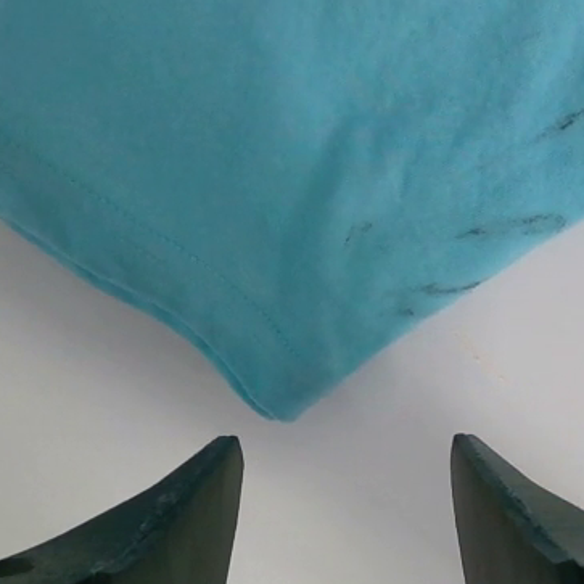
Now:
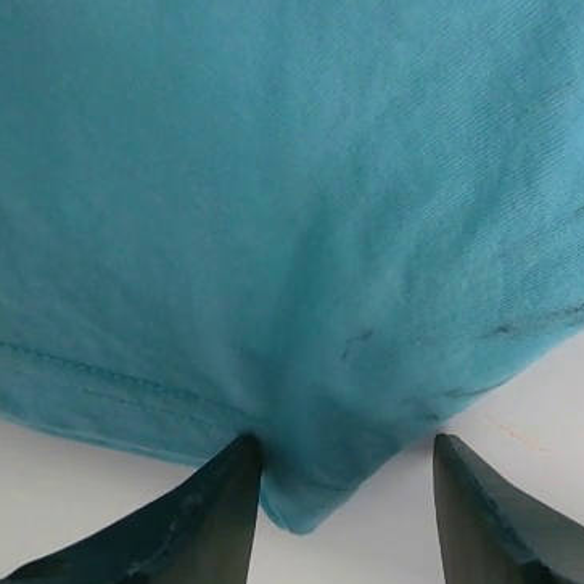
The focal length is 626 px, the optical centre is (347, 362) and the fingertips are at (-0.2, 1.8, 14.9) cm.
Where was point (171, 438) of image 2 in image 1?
[183, 302]
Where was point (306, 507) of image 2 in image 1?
[294, 390]
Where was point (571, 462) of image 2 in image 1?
[523, 392]
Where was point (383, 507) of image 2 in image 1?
[360, 413]
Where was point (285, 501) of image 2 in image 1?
[275, 383]
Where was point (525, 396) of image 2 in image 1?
[489, 318]
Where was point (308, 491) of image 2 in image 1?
[298, 372]
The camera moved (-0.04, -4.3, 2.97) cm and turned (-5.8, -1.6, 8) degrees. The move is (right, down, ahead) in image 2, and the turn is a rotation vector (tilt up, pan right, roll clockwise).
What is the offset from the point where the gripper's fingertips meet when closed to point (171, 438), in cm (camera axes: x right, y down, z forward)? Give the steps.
Match in image 1: (183, 302)
Lens distortion: small
Corrected for the turn = (183, 302) rotated by (5.8, 1.6, -8) degrees = (188, 261)
Shift in y = 261 - 438 = -177 px
Pixels from centre = 261 - 362 = -101 px
Depth = (focal length × move down - pixels from centre × move ahead) / shift = (626 × (-4.3) - (-101) × 2.97) / (-177) = (-2691.8 - (-299.97)) / (-177) = -2391.83 / (-177) = 13.5 cm
Right of the camera = (x - centre x) × depth / focal length = (171 - 347) × 13.5 / 626 = -3.8 cm
Down from the camera = (y - centre y) × depth / focal length = (438 - 362) × 13.5 / 626 = 1.6 cm
Offset = (right, down, depth) - fingertips = (-3.8, 1.6, 13.5) - (-0.2, 1.8, 14.9) = (-3.6, -0.2, -1.4) cm
Between the fingers? maybe
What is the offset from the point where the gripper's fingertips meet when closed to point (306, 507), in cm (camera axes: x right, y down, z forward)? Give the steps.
Match in image 1: (294, 390)
Lens distortion: small
Corrected for the turn = (294, 390) rotated by (5.8, 1.6, -8) degrees = (312, 333)
Shift in y = 333 - 507 = -174 px
Pixels from centre = 333 - 362 = -29 px
Depth = (focal length × move down - pixels from centre × move ahead) / shift = (626 × (-4.3) - (-29) × 2.97) / (-174) = (-2691.8 - (-86.13)) / (-174) = -2605.67 / (-174) = 15.0 cm
Right of the camera = (x - centre x) × depth / focal length = (306 - 347) × 15.0 / 626 = -1.0 cm
Down from the camera = (y - centre y) × depth / focal length = (507 - 362) × 15.0 / 626 = 3.5 cm
Offset = (right, down, depth) - fingertips = (-1.0, 3.5, 15.0) - (-0.2, 1.8, 14.9) = (-0.8, 1.7, 0.1) cm
Between the fingers? maybe
